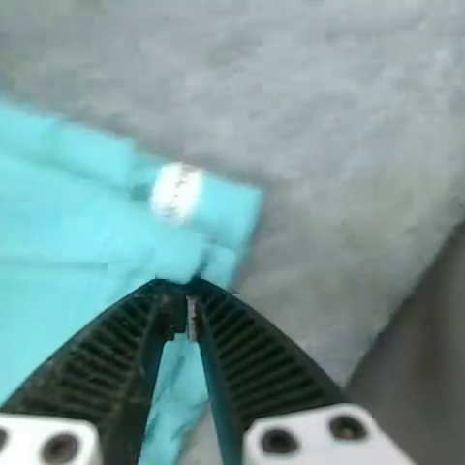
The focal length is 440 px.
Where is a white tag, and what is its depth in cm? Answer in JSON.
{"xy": [174, 196], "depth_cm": 12.3}
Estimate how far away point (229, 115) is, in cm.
12.3
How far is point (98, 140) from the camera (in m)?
0.121
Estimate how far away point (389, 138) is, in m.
0.125
